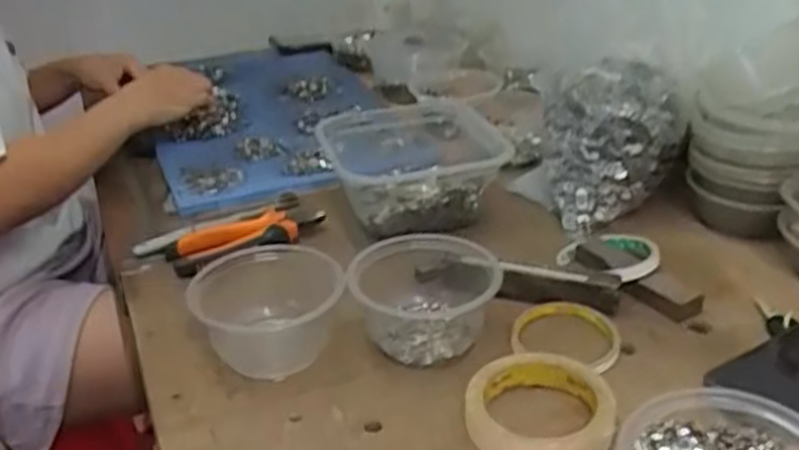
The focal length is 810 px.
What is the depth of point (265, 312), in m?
0.601
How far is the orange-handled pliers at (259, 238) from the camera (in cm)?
76.4
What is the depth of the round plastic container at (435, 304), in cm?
63.8
